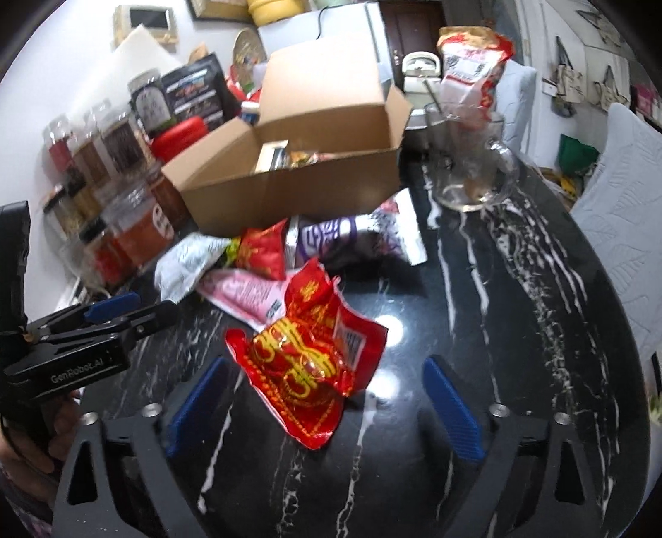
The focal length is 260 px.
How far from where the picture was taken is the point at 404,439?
0.124 m

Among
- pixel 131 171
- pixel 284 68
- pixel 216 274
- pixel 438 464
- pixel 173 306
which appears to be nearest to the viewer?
pixel 438 464

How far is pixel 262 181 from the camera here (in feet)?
0.694

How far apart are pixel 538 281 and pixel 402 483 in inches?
7.65

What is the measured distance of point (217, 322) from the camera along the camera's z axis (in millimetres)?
215

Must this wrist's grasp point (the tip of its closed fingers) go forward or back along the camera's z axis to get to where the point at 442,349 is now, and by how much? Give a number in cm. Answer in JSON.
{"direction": "forward", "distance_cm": 2.7}

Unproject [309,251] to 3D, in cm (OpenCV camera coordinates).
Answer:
(-1.4, -2.5, 20.6)

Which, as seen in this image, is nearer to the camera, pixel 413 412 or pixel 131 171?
pixel 413 412

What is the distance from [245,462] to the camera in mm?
130

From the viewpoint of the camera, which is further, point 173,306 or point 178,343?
point 178,343

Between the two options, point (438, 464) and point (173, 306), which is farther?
point (173, 306)

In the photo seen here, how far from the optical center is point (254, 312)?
7.97 inches

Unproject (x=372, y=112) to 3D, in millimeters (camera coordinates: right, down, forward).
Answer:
(75, -273, 339)

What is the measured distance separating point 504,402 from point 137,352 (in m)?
0.326

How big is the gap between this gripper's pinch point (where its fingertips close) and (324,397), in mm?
29

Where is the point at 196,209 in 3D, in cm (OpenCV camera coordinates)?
(-14.7, -8.3, 25.5)

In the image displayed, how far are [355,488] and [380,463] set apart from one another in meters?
0.021

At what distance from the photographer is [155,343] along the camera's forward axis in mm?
213

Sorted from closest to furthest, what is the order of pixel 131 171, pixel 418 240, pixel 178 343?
pixel 418 240 < pixel 178 343 < pixel 131 171

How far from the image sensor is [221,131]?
1.053ft

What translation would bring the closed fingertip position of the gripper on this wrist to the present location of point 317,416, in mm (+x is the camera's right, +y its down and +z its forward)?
(-6, 42, 5)

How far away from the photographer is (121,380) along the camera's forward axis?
188mm

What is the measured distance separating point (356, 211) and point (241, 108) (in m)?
0.328

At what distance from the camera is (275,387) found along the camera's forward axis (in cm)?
14.4

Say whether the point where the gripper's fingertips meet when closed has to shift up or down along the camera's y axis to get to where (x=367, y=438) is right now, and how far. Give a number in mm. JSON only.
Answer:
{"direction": "down", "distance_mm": 56}

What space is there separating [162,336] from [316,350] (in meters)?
0.178

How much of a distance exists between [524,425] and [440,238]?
0.659 ft
